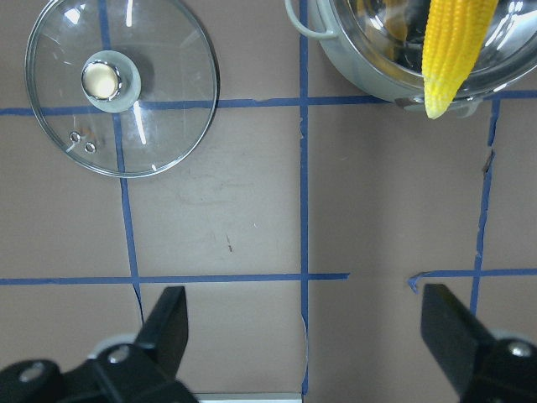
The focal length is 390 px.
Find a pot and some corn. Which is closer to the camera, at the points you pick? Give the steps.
Pot: at (364, 56), depth: about 34.9 cm
Corn: at (457, 23), depth: about 25.1 cm
Compare the depths: 25.1 < 34.9
Closer to the camera: corn
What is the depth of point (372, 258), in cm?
54.3
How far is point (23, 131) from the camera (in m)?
0.51
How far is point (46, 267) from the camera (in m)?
0.55
